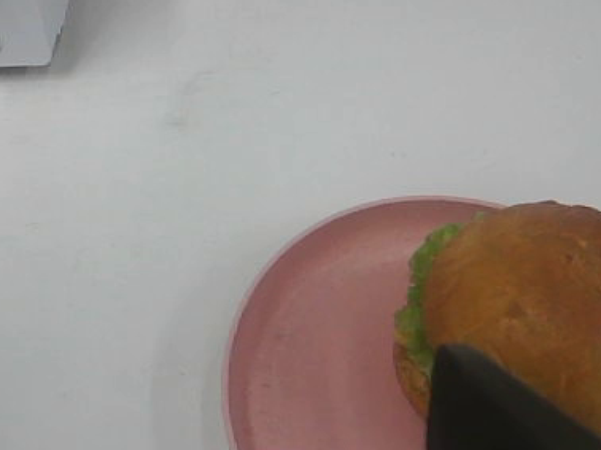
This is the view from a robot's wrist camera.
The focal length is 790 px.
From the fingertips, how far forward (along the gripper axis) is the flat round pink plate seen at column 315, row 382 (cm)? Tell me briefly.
The flat round pink plate seen at column 315, row 382 is 22.2 centimeters ahead.
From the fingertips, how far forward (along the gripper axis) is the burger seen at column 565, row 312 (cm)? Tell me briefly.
The burger seen at column 565, row 312 is 15.0 centimeters ahead.
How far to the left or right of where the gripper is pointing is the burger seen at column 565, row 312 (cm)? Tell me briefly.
I'd say 13.4 centimeters right.
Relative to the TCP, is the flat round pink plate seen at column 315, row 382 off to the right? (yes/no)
Yes
